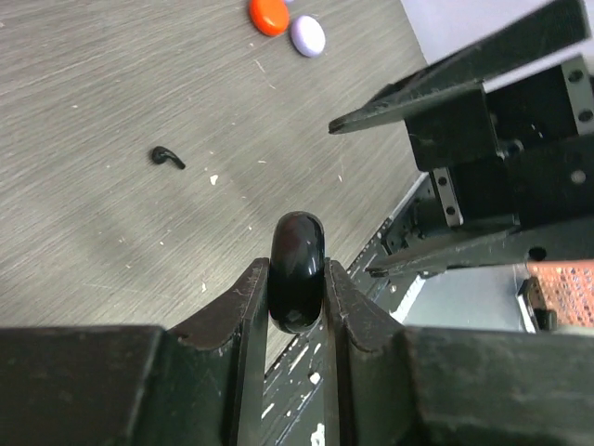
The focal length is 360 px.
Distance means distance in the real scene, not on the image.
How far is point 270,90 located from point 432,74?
0.921 feet

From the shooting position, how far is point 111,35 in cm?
31.6

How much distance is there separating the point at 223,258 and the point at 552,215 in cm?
27.2

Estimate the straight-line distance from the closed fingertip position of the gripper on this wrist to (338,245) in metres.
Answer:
0.32

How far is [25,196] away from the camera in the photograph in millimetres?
264

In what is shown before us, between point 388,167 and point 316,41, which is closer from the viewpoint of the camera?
point 316,41

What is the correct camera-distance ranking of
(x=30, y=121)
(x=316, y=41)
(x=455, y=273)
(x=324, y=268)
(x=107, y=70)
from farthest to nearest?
(x=455, y=273) → (x=316, y=41) → (x=107, y=70) → (x=30, y=121) → (x=324, y=268)

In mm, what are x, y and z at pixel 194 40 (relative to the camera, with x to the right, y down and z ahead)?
(-104, -187, 367)

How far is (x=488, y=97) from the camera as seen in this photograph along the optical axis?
0.675 ft

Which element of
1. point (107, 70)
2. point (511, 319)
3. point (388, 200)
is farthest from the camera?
point (511, 319)

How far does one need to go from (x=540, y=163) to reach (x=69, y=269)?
1.056 feet

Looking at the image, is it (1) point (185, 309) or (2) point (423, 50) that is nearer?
(1) point (185, 309)

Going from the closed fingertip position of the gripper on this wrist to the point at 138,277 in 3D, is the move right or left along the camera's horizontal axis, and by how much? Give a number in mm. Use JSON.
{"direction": "left", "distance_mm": 133}

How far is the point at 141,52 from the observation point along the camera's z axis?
1.086 feet

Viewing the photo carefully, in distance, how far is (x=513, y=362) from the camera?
0.03 meters

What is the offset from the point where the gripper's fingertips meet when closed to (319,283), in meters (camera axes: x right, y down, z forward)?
(0.010, 0.005, -0.017)

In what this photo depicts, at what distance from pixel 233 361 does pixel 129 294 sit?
0.27 metres

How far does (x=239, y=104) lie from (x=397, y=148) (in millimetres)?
287

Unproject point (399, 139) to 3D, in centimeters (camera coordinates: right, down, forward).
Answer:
(16.4, -13.6, 58.4)

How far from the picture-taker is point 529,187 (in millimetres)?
195

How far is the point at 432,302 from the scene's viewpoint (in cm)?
58.6

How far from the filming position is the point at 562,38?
0.16 meters

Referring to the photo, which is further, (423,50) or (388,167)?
(423,50)

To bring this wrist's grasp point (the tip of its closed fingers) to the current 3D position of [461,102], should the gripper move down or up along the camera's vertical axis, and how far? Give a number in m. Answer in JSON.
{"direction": "up", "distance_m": 0.086}

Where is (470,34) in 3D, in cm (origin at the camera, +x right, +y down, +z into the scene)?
(30.4, -33.3, 63.3)

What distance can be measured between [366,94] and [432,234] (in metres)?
0.23

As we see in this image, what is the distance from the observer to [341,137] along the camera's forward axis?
49.3cm
